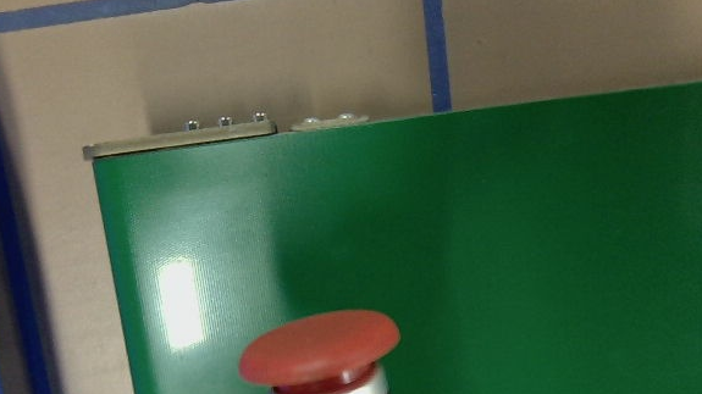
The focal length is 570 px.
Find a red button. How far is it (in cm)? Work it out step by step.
Position in the image: (325, 347)
Edge pixels: (243, 353), (396, 344)
Size in pixels = sqrt((396 - 243)^2 + (353 - 344)^2) = 153 px
Physical size ≈ 3.7 cm
Distance from the camera = focal length * physical size / size in pixels = 570 * 3.7 / 153 = 13.8 cm
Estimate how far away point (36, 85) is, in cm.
29.7
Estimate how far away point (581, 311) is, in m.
0.248
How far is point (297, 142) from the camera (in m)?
0.236
